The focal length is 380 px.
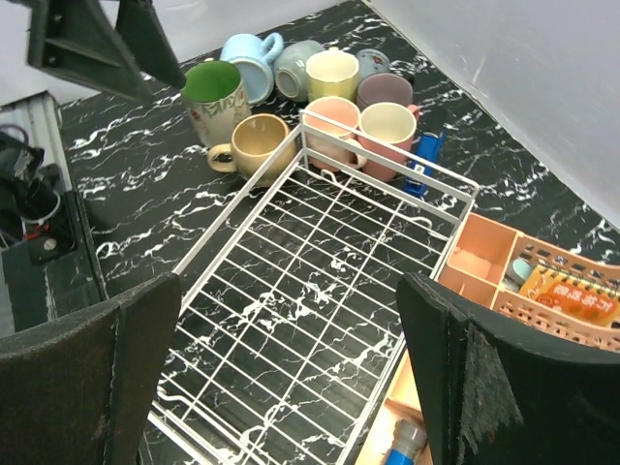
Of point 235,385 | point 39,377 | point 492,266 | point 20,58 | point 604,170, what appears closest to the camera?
point 39,377

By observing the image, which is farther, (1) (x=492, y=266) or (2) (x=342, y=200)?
(2) (x=342, y=200)

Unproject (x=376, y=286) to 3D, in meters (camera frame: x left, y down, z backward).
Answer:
(-0.092, 0.070, -0.533)

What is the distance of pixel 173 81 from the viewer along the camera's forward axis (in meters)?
0.390

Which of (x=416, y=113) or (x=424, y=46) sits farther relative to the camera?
(x=424, y=46)

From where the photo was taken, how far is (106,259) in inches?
22.88

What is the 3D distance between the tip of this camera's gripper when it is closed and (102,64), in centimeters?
25.9

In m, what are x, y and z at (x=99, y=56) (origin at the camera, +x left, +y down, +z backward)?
(0.161, -0.137, -0.287)

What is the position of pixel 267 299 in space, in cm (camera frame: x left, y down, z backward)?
(6.0, 8.9, -53.3)

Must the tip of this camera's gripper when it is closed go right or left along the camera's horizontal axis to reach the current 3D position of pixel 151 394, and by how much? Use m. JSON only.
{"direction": "left", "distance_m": 0.042}

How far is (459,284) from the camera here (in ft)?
1.528

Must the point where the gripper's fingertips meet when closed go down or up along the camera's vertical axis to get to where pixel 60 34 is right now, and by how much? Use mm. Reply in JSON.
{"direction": "up", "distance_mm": 165}

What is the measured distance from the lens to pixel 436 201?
0.596m

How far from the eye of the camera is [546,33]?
548 millimetres

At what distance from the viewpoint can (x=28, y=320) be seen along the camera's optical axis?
540mm

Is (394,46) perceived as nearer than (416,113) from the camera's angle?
No

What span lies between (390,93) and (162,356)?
1.891 ft

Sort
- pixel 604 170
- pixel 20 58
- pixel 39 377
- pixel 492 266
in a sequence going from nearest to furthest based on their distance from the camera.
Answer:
pixel 39 377, pixel 492 266, pixel 604 170, pixel 20 58

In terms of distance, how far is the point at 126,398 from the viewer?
0.102 m

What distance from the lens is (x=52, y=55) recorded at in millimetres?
282

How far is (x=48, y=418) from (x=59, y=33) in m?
0.305

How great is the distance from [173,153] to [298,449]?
1.693ft

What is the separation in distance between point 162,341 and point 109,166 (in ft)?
2.117

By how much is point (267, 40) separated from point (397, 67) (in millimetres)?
263

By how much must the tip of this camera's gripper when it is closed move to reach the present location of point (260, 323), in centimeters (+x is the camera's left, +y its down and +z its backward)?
(6.1, 10.1, -36.8)

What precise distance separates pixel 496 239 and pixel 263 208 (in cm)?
34.0

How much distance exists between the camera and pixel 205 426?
458 mm
